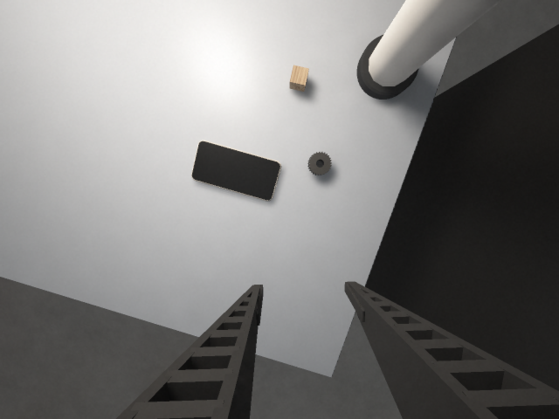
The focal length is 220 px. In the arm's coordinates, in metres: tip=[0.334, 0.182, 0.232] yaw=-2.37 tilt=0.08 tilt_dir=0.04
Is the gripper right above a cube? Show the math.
Cube: at (299, 78)
Spot straight below the gripper: (293, 208)
Offset right in the picture ~ 0.012 m
Offset up in the picture ~ 0.207 m
Picture right, in the arm's axes = (cos(yaw), sin(yaw)) = (cos(-2.37), sin(-2.37)) = (-0.717, -0.697)
Picture up, in the arm's axes = (-sin(yaw), cos(yaw)) = (0.697, -0.717)
Move = offset right * picture right + offset up * picture up = 0.012 * (-0.717, -0.697) + 0.207 * (0.697, -0.717) = (0.136, -0.157) m
Goal = tip + move = (0.334, 0.182) + (0.136, -0.157) = (0.470, 0.025) m
Distance to move = sqrt(0.136**2 + (-0.157)**2) = 0.208 m
Lined up (within 0.02 m)? 0.208 >= 0.02, so no
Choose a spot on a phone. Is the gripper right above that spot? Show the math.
Phone: at (236, 170)
Spot straight below the gripper: (293, 208)
Offset right in the picture ~ -0.099 m
Offset up in the picture ~ 0.069 m
Picture right, in the arm's axes = (cos(yaw), sin(yaw)) = (cos(-2.37), sin(-2.37)) = (-0.717, -0.697)
Picture up, in the arm's axes = (-sin(yaw), cos(yaw)) = (0.697, -0.717)
Move = offset right * picture right + offset up * picture up = -0.099 * (-0.717, -0.697) + 0.069 * (0.697, -0.717) = (0.119, 0.020) m
Goal = tip + move = (0.334, 0.182) + (0.119, 0.020) = (0.453, 0.202) m
Distance to move = sqrt(0.119**2 + 0.020**2) = 0.121 m
Lined up (within 0.02 m)? 0.121 >= 0.02, so no
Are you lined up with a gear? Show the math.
Gear: at (324, 161)
Spot straight below the gripper: (293, 208)
Offset right in the picture ~ 0.051 m
Offset up in the picture ~ 0.078 m
Picture right, in the arm's axes = (cos(yaw), sin(yaw)) = (cos(-2.37), sin(-2.37)) = (-0.717, -0.697)
Picture up, in the arm's axes = (-sin(yaw), cos(yaw)) = (0.697, -0.717)
Move = offset right * picture right + offset up * picture up = 0.051 * (-0.717, -0.697) + 0.078 * (0.697, -0.717) = (0.018, -0.091) m
Goal = tip + move = (0.334, 0.182) + (0.018, -0.091) = (0.352, 0.091) m
Distance to move = sqrt(0.018**2 + (-0.091)**2) = 0.093 m
Lined up (within 0.02 m)? 0.093 >= 0.02, so no
